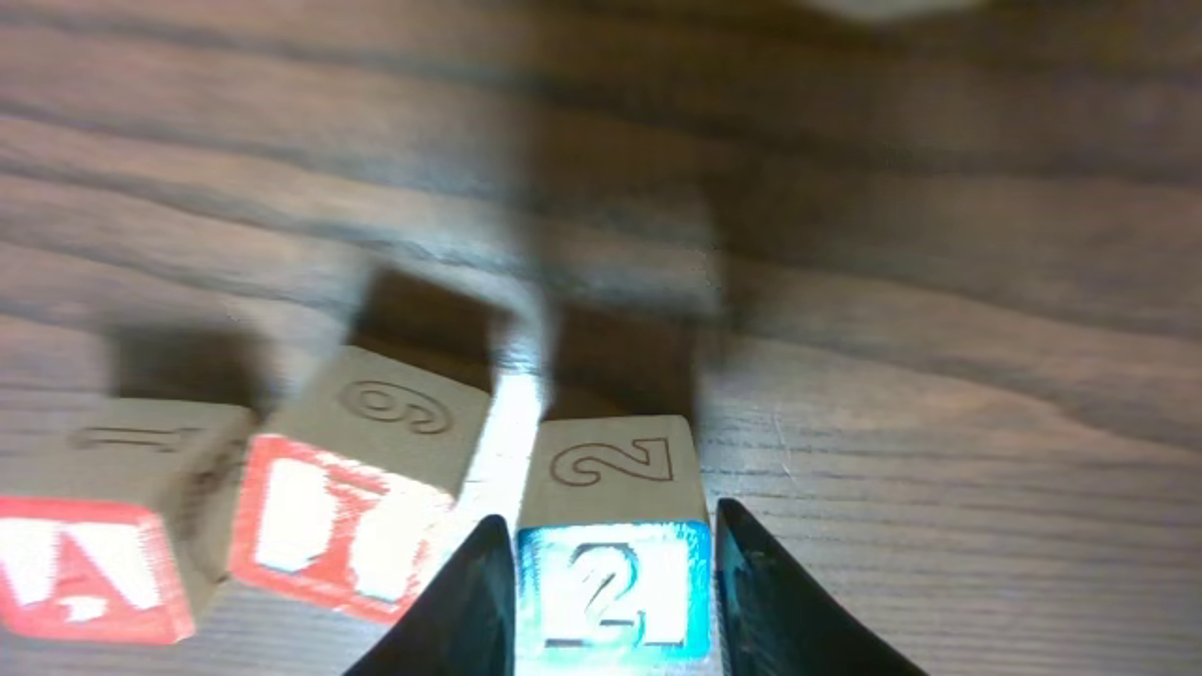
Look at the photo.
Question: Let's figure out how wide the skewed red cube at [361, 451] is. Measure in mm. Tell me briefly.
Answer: Edge to edge, the skewed red cube at [361, 451] spans 29 millimetres.

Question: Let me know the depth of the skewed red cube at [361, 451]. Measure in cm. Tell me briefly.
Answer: The skewed red cube at [361, 451] appears at a camera distance of 9.0 centimetres.

